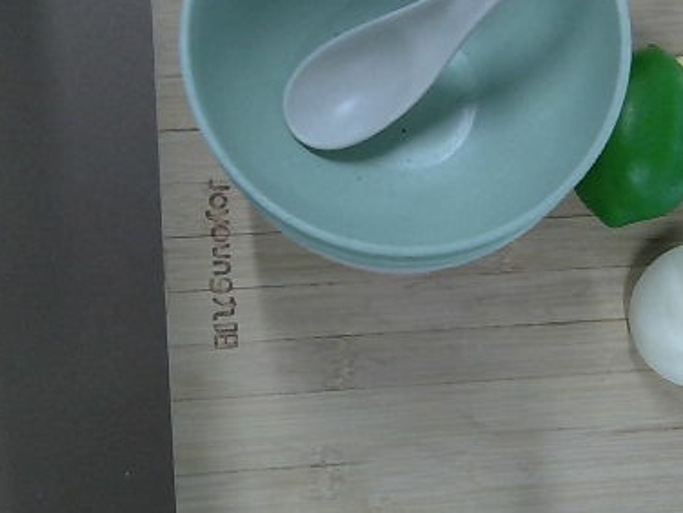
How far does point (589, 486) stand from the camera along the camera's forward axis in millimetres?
347

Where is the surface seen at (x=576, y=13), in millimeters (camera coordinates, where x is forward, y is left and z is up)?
(267, -76, 79)

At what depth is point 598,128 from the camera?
242 mm

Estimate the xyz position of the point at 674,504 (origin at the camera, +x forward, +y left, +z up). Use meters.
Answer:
(0.346, -0.141, -0.105)

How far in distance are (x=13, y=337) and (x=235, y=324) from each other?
0.320ft

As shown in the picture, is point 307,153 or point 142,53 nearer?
point 307,153

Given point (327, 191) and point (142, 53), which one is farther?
point (142, 53)

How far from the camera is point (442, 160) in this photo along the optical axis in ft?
0.96

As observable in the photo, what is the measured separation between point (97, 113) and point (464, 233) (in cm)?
19.6

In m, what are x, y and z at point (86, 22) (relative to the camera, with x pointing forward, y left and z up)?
(0.375, 0.110, 0.101)

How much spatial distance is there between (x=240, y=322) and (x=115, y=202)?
0.08 metres

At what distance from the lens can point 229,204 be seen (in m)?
0.35

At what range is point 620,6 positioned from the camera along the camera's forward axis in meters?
0.25

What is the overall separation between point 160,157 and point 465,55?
0.14 metres

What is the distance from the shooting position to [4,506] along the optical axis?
0.37m

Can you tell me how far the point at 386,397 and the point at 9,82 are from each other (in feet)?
0.69

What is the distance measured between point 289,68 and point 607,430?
7.77 inches

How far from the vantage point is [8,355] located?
0.37m

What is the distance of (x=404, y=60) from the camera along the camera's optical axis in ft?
0.93

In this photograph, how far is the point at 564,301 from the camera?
1.145 feet

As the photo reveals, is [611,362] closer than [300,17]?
No

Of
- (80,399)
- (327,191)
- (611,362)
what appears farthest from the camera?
(80,399)

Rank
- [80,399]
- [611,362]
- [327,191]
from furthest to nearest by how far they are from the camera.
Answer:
[80,399] → [611,362] → [327,191]
